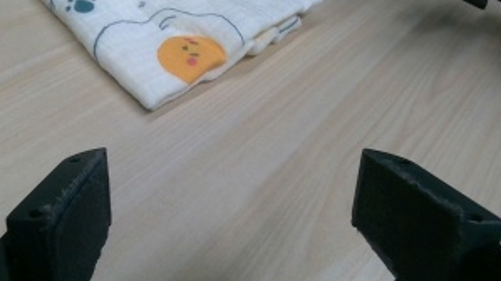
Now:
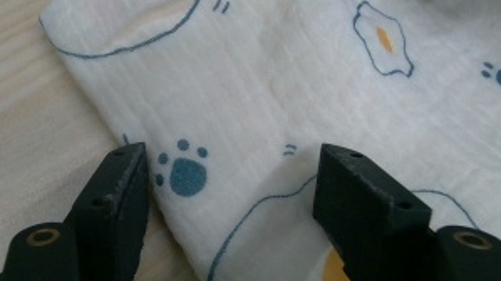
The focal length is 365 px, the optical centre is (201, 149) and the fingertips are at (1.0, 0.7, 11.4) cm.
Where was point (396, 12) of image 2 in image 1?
out of view
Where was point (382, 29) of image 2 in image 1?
out of view
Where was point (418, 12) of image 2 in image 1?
out of view
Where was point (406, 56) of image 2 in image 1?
out of view
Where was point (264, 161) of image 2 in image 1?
[127, 7]
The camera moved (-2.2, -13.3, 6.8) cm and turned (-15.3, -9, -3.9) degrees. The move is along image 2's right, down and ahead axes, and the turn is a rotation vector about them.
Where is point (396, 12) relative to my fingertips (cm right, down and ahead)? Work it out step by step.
Same point in image 1: out of view, so can't triangulate
Depth by eye ≈ 12.7 cm
Right of the camera = (x - centre x) * depth / focal length = (396 - 201) * 12.7 / 365 = 6.8 cm
Down from the camera = (y - centre y) * depth / focal length = (12 - 149) * 12.7 / 365 = -4.8 cm
Offset = (right, down, depth) - fingertips = (6.8, -4.8, 12.7) - (1.0, 0.7, 11.4) = (5.8, -5.5, 1.3) cm
Is that point where the fingertips would close? no
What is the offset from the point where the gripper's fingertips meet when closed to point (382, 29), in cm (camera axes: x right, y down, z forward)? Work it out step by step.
Same point in image 1: out of view, so can't triangulate
Depth by eye ≈ 12.0 cm
Right of the camera = (x - centre x) * depth / focal length = (382 - 201) * 12.0 / 365 = 6.0 cm
Down from the camera = (y - centre y) * depth / focal length = (29 - 149) * 12.0 / 365 = -3.9 cm
Offset = (right, down, depth) - fingertips = (6.0, -3.9, 12.0) - (1.0, 0.7, 11.4) = (5.0, -4.6, 0.6) cm
Is that point where the fingertips would close? no
